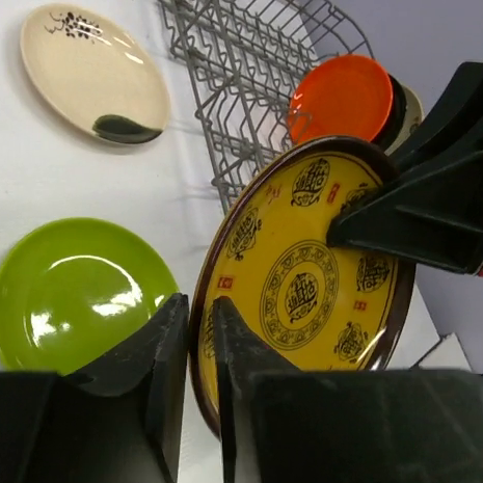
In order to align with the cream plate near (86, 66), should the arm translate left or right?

It's left for the cream plate near (86, 66).

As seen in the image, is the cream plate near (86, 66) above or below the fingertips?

The cream plate near (86, 66) appears above the fingertips in the image.

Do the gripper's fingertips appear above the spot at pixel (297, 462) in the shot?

Yes.

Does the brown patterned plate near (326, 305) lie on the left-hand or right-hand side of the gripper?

Pretty sure it's right.

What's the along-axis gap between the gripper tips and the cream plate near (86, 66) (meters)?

Roughly 0.298 meters ahead of the tips.

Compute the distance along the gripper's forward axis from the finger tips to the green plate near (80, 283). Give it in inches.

Around 3.7 inches to go.

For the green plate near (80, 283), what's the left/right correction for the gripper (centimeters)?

From here, 9.6 centimeters to the left.

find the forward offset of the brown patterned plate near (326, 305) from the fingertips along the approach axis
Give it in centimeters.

Something like 3.1 centimeters.

